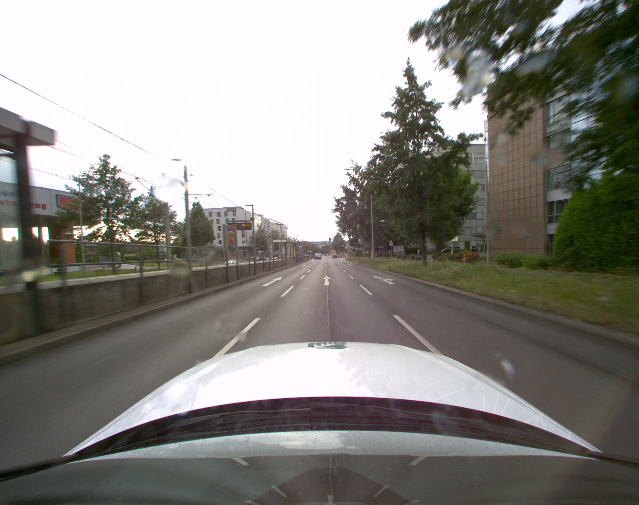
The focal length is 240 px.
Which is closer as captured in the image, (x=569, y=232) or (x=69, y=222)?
(x=569, y=232)

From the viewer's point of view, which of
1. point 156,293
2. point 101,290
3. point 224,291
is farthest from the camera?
point 224,291

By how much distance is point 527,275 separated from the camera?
7919mm

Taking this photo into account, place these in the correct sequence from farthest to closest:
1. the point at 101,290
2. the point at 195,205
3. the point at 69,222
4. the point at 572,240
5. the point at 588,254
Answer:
the point at 195,205 → the point at 69,222 → the point at 572,240 → the point at 588,254 → the point at 101,290

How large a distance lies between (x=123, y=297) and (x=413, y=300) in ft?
26.5

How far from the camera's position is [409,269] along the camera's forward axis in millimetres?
16774

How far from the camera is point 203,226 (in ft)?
163

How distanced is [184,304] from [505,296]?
965cm

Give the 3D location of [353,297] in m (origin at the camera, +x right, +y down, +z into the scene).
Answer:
(1.03, 1.59, 8.37)

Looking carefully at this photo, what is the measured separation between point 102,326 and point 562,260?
64.7 ft

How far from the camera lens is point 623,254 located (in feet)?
32.9

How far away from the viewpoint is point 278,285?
467 inches

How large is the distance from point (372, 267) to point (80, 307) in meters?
22.3

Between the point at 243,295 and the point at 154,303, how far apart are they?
110 inches

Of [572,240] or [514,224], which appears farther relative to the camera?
[514,224]

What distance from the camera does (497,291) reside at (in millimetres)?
7307

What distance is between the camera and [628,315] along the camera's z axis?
4.18 metres

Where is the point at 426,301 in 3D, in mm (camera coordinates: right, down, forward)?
(3183, 1537, 7402)

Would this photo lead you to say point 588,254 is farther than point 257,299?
Yes

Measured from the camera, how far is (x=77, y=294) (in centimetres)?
508

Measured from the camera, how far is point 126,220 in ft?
99.8

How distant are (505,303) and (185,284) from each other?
1041 centimetres

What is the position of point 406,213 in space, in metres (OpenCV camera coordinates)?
(5.14, -2.31, 14.80)
